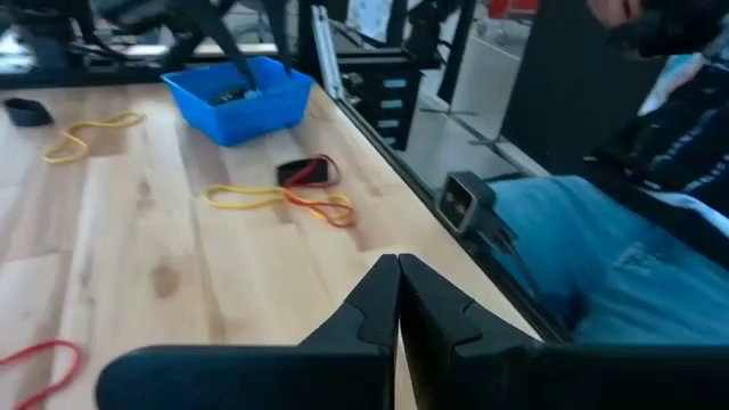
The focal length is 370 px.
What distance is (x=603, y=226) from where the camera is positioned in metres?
0.523

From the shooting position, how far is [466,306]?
7.2cm

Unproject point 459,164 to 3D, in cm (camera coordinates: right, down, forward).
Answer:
(51.7, -24.3, 206.0)

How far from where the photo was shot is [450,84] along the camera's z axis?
2.628 m

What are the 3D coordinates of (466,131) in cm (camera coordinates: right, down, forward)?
(64.5, -49.6, 239.0)

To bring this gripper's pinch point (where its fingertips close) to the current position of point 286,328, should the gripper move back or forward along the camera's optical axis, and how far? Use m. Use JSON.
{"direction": "forward", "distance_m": 0.152}

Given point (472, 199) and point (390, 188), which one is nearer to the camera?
point (472, 199)

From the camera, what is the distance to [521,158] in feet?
6.981

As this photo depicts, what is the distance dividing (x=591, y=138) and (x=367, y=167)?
1.653 metres

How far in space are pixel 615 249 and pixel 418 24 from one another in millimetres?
518

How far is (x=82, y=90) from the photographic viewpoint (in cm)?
50.9

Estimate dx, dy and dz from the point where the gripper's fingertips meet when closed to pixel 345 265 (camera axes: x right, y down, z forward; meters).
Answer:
(-0.028, 0.030, 0.205)

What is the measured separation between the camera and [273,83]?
1.745 ft

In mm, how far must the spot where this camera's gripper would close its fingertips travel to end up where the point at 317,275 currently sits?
203

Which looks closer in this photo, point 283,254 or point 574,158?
point 283,254

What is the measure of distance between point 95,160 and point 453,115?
2.419 metres

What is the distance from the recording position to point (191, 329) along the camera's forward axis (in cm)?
25.3

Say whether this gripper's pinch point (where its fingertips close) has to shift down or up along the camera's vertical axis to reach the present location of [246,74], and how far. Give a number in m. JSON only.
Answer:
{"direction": "up", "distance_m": 0.124}

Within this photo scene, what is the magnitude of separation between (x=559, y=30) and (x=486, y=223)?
1.867 meters

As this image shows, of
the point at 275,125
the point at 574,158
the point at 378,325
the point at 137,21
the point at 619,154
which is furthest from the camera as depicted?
the point at 574,158

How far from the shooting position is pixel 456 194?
1.126ft

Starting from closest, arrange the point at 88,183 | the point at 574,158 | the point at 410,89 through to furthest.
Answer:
the point at 88,183
the point at 410,89
the point at 574,158

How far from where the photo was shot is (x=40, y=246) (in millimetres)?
293

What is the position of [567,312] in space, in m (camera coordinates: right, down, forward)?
(0.280, 0.146, 0.511)

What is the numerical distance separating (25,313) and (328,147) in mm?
319

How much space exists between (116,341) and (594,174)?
25.20 inches

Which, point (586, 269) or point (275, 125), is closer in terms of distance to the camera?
point (275, 125)
